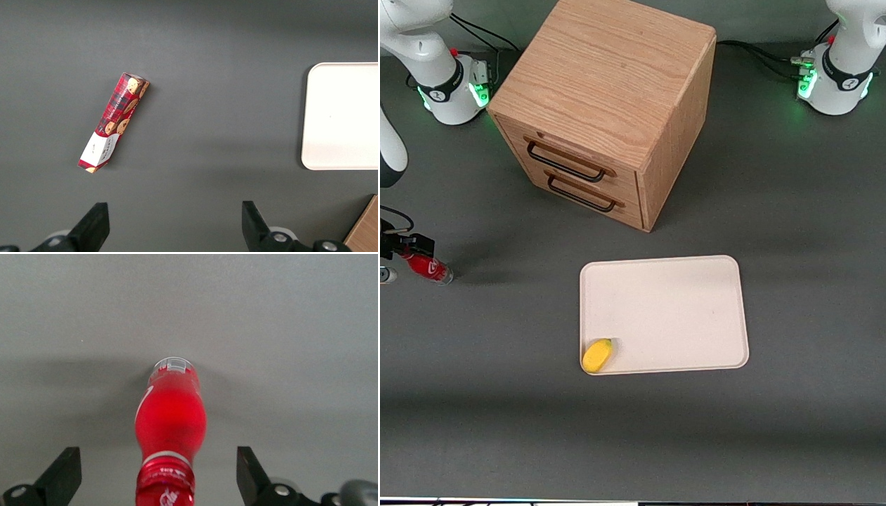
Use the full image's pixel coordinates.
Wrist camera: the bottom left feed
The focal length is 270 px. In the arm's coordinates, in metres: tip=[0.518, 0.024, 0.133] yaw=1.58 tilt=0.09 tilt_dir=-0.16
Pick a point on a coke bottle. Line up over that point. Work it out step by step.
Coke bottle: at (169, 429)
Going straight down, the gripper lands at: (155, 451)
Gap right in the image ≈ 0.008 m
Gap up in the image ≈ 0.016 m
Image right, in the arm's axes = (cos(yaw), sin(yaw)) = (cos(1.58), sin(1.58)) = (-0.009, 1.000)
Image up, in the arm's axes = (-sin(yaw), cos(yaw)) = (-1.000, -0.009)
Move = gap right × image right + gap up × image up = 0.008 × (-0.009, 1.000) + 0.016 × (-1.000, -0.009) = (-0.016, 0.008) m
New position = tip + move = (0.518, 0.024) + (-0.016, 0.008) = (0.502, 0.032) m
Distance to move = √((-0.016)² + 0.008²) = 0.018 m
Lined up before moving (within 0.02 m)? 0.018 < 0.02, so yes
